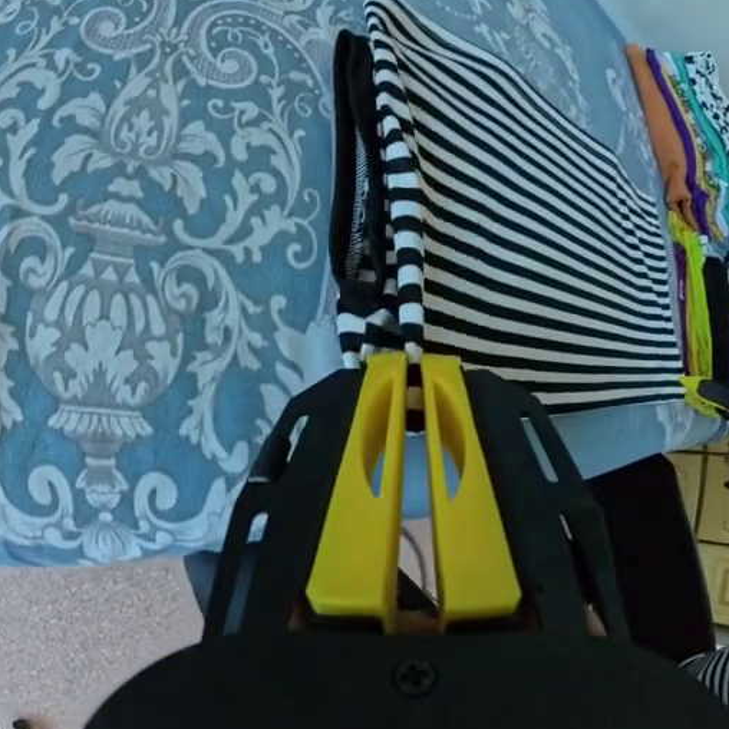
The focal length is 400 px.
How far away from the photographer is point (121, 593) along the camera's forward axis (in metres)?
0.945

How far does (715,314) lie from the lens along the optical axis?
0.999m

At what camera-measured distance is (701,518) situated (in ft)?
6.383

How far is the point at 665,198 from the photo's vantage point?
1.031m

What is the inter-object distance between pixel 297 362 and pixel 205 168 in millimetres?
184

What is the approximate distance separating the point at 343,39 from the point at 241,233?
263 millimetres

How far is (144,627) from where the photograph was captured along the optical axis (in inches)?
37.94

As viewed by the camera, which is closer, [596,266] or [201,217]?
[201,217]

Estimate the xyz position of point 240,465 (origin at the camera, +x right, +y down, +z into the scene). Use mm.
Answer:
(-97, 77, 300)

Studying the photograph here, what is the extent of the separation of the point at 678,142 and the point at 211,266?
1.477 m

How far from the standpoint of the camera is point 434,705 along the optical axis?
4.3 centimetres

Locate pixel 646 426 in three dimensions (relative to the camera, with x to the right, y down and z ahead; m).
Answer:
(0.638, 0.142, 0.768)

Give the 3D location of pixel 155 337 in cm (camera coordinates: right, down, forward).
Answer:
(-15.5, -2.0, 28.0)

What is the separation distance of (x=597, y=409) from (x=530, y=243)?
1.057ft

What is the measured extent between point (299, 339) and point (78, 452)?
0.645 ft

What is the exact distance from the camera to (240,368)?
0.314 meters

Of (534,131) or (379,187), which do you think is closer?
(379,187)

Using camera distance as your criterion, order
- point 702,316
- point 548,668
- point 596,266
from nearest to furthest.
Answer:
point 548,668 < point 596,266 < point 702,316

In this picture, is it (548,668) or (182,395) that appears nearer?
(548,668)

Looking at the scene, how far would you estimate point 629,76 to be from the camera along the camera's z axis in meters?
1.014

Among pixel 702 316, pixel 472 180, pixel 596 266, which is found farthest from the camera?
pixel 702 316

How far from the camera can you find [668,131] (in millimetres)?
979

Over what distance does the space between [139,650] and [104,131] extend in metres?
1.329
